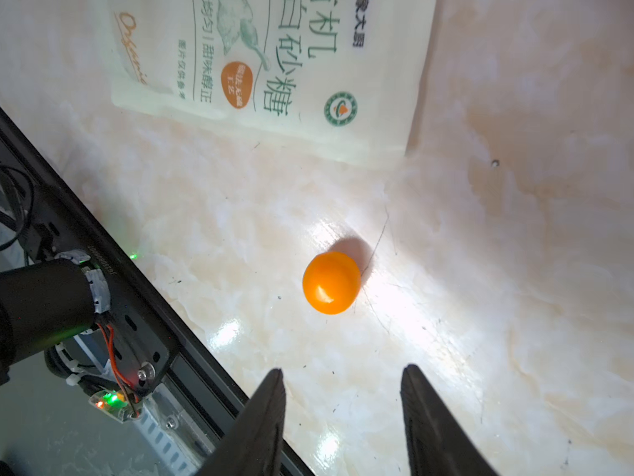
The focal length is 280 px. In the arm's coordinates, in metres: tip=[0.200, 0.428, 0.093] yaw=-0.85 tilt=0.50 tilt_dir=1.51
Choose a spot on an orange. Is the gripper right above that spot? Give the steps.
Orange: pixel (333, 281)
Where the gripper would land: (387, 297)
Gap right in the picture ≈ -0.024 m
Gap up in the picture ≈ 0.014 m
Picture right, in the arm's axes = (cos(yaw), sin(yaw)) = (cos(-0.85), sin(-0.85)) = (0.660, -0.751)
Picture up, in the arm's axes = (-sin(yaw), cos(yaw)) = (0.751, 0.660)
Move = gap right × picture right + gap up × picture up = -0.024 × (0.660, -0.751) + 0.014 × (0.751, 0.660) = (-0.005, 0.027) m
New position = tip + move = (0.200, 0.428) + (-0.005, 0.027) = (0.195, 0.455) m
Distance to move = √((-0.005)² + 0.027²) = 0.027 m
Lined up (within 0.02 m)? 0.027 ≥ 0.02, so no
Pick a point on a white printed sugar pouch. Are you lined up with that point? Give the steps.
White printed sugar pouch: pixel (291, 64)
Where the gripper would land: (387, 297)
Gap right in the picture ≈ -0.054 m
Gap up in the picture ≈ 0.123 m
Picture right, in the arm's axes = (cos(yaw), sin(yaw)) = (cos(-0.85), sin(-0.85)) = (0.660, -0.751)
Picture up, in the arm's axes = (-sin(yaw), cos(yaw)) = (0.751, 0.660)
Move = gap right × picture right + gap up × picture up = -0.054 × (0.660, -0.751) + 0.123 × (0.751, 0.660) = (0.057, 0.122) m
New position = tip + move = (0.200, 0.428) + (0.057, 0.122) = (0.257, 0.550) m
Distance to move = √(0.057² + 0.122²) = 0.135 m
Lined up (within 0.02 m)? 0.135 ≥ 0.02, so no
